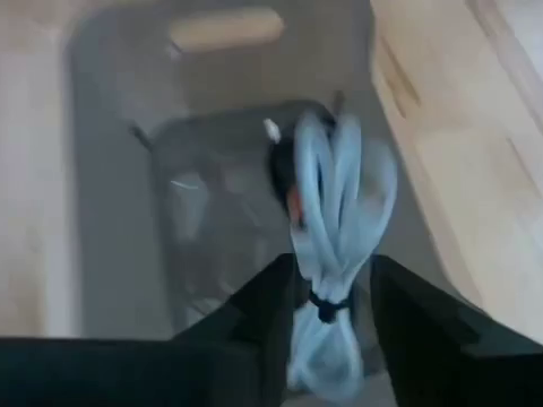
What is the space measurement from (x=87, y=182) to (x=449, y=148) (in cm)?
25.3

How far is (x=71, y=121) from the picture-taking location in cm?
27.1

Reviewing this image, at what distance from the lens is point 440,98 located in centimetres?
27.6

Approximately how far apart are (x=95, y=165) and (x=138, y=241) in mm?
64

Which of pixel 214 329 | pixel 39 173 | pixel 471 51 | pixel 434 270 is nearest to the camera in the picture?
pixel 214 329

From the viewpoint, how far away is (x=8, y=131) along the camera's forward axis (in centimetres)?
26.8

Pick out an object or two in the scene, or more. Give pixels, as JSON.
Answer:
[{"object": "silvery-grey USB-C cable", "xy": [330, 193]}]

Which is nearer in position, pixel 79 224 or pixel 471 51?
pixel 79 224

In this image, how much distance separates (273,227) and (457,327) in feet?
0.582

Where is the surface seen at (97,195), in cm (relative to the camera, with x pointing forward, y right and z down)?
(24.7, -11.2, -0.5)

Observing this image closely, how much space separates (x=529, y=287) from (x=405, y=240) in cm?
8.4

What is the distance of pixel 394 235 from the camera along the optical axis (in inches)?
9.14

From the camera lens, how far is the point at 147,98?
10.72 inches

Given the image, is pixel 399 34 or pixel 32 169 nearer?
pixel 32 169

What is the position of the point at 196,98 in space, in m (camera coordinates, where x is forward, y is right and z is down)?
(0.270, -0.054, -0.076)

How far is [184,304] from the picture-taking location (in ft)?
0.718

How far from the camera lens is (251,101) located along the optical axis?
27.0 cm

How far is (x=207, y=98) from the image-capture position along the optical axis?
269 millimetres
